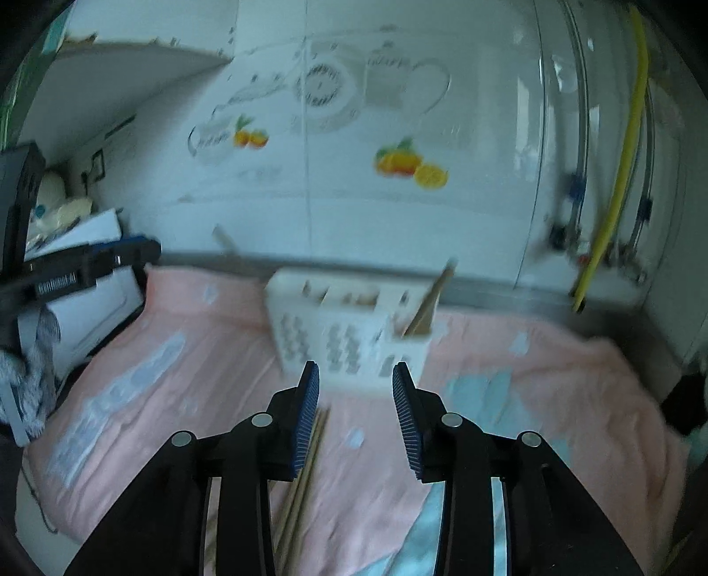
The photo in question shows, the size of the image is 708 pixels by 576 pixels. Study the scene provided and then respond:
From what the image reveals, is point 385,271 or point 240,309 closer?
point 385,271

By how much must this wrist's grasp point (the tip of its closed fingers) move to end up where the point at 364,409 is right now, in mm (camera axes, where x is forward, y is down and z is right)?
(200, 101, 13)

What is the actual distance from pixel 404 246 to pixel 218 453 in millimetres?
366

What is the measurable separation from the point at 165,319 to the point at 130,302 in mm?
118

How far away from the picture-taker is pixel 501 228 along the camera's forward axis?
0.335 m

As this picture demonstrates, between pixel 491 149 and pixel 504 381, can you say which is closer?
pixel 491 149

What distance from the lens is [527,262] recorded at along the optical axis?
0.348m

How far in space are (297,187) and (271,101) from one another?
0.477ft

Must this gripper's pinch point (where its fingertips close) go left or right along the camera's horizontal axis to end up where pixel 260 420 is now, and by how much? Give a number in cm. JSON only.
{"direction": "left", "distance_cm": 3.0}

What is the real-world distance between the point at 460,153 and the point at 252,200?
322mm

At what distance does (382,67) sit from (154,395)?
1.854 feet

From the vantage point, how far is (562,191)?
0.275m

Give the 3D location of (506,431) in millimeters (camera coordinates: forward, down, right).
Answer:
(284, 168, 199)

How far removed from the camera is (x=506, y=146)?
272 mm

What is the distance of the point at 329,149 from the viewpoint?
0.334m

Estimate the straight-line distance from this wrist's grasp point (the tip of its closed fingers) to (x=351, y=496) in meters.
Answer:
0.193

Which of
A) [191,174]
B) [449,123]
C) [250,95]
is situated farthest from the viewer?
[191,174]

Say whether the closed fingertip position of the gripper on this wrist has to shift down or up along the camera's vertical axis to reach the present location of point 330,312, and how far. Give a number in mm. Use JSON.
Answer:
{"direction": "up", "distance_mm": 26}

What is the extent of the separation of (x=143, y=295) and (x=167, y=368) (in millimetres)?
272

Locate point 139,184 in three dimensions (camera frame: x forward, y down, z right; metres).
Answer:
(0.428, -0.260, -0.478)

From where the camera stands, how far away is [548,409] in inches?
11.68

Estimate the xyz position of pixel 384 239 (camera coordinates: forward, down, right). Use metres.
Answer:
(0.390, -0.091, 0.046)

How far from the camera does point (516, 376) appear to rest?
36.0cm

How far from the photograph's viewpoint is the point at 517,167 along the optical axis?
282 mm

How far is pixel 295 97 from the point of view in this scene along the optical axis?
11.73 inches

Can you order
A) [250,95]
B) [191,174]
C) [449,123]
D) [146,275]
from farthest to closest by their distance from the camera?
[146,275] → [191,174] → [250,95] → [449,123]

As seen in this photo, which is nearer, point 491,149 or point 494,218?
point 491,149
